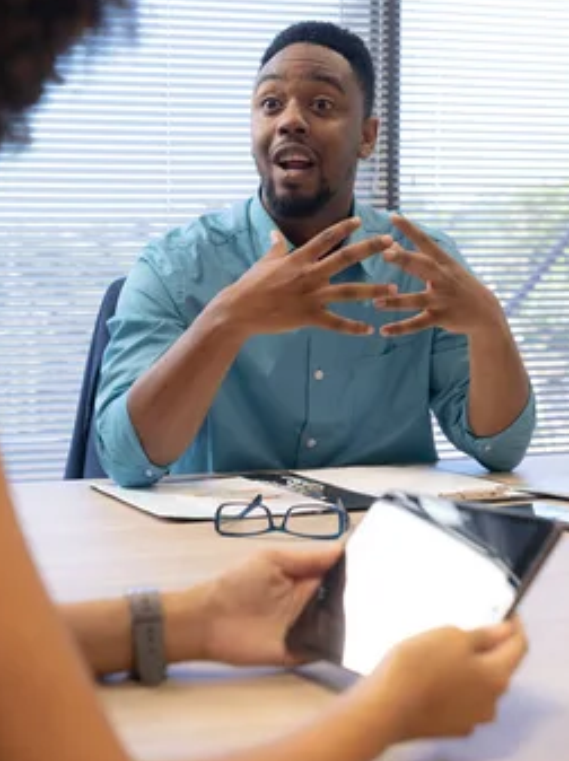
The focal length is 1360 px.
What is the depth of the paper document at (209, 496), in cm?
189.3
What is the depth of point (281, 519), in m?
1.69
